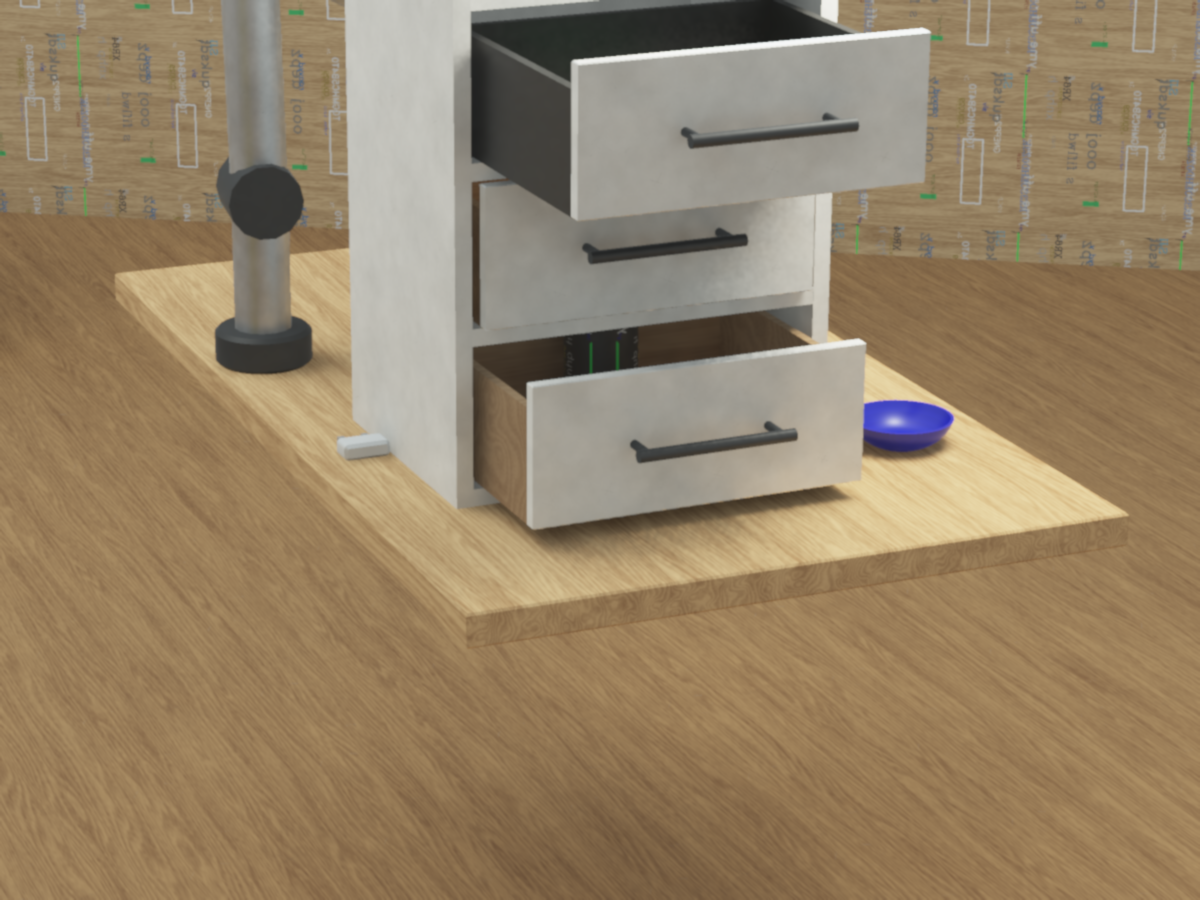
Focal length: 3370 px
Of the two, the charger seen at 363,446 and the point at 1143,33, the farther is the point at 1143,33.
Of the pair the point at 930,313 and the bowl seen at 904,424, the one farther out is the point at 930,313.
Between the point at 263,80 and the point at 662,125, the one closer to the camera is the point at 662,125.
